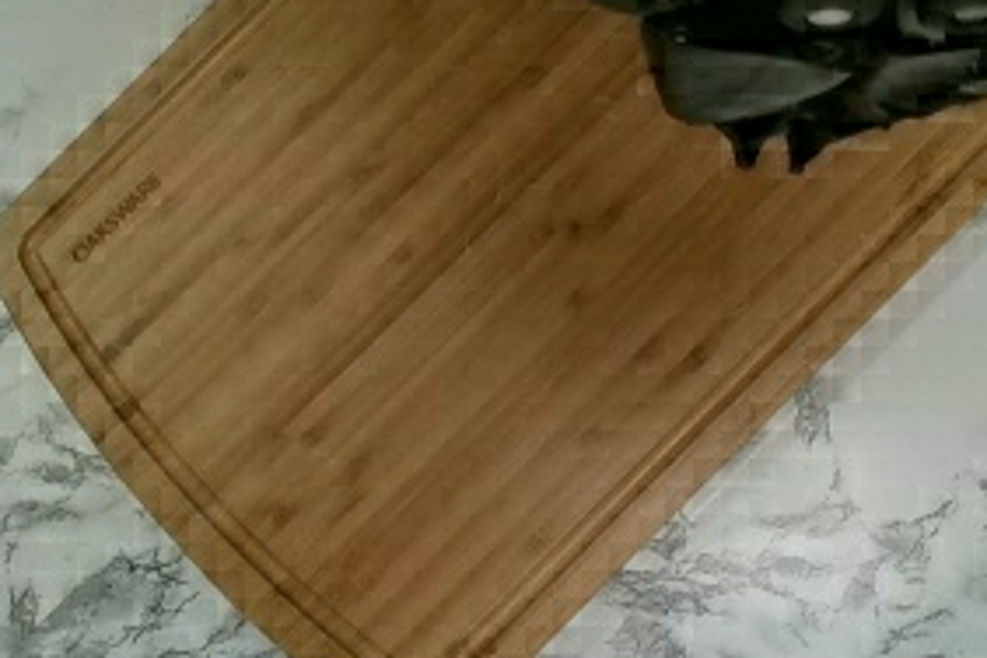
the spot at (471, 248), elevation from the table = 15 millimetres
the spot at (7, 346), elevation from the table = 0 millimetres
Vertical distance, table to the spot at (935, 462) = 0 millimetres
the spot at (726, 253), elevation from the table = 16 millimetres
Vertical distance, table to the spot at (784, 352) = 17 millimetres
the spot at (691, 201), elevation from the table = 16 millimetres
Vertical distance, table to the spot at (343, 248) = 15 millimetres
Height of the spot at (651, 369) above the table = 15 millimetres
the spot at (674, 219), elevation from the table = 15 millimetres
